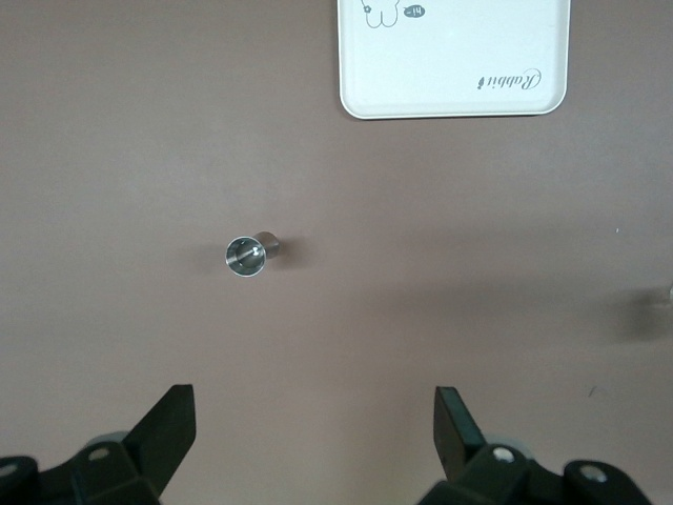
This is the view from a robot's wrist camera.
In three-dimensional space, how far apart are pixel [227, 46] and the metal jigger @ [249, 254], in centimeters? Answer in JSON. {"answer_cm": 29}
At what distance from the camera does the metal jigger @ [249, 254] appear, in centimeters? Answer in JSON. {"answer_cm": 50}
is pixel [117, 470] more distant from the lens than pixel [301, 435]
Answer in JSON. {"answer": false}
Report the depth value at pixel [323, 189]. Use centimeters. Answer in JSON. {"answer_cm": 58}
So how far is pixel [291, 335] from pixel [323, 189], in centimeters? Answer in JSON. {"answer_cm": 22}
